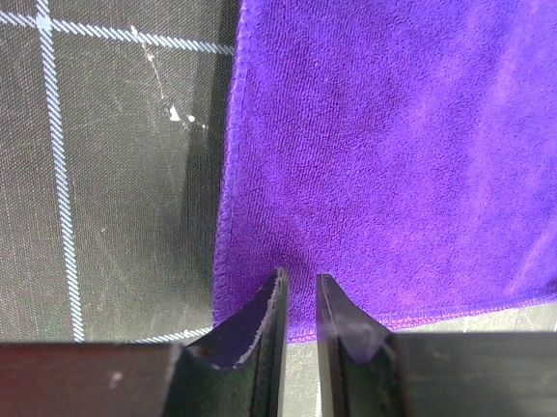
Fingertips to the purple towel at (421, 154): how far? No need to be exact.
9 cm
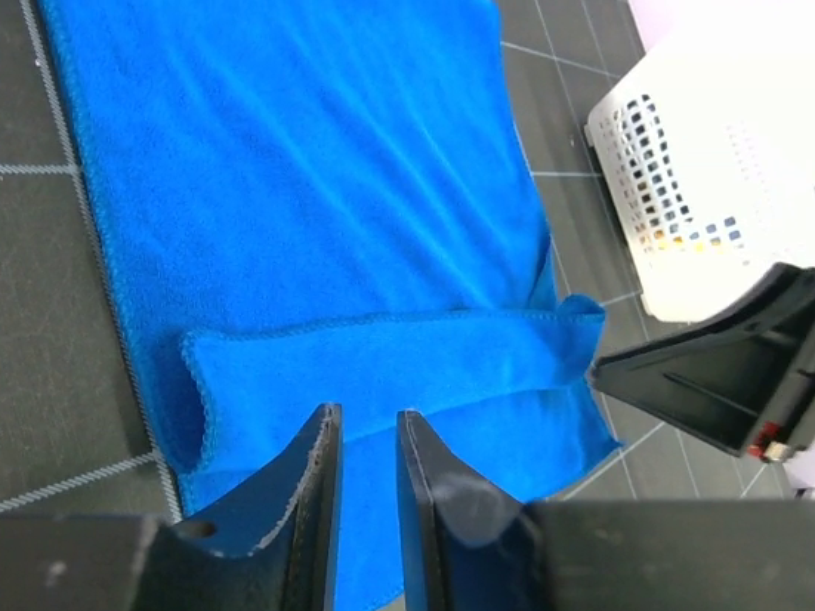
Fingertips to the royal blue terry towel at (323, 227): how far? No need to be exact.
15 cm
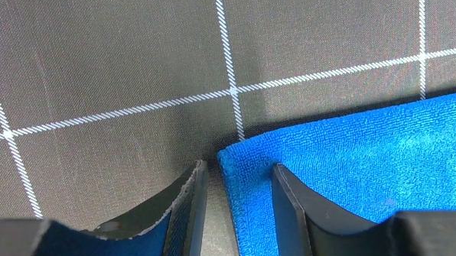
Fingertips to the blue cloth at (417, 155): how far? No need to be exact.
10 cm
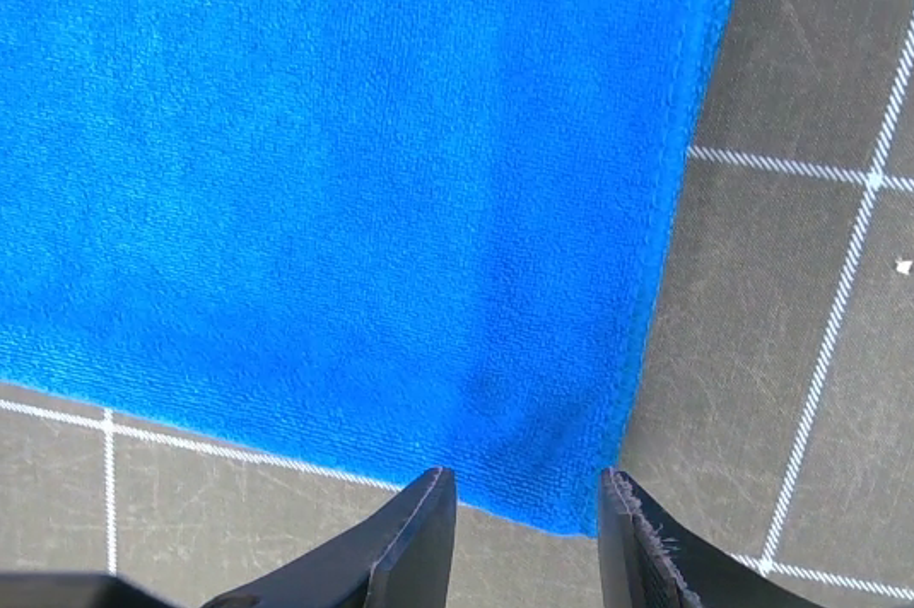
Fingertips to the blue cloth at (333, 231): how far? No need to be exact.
9 cm
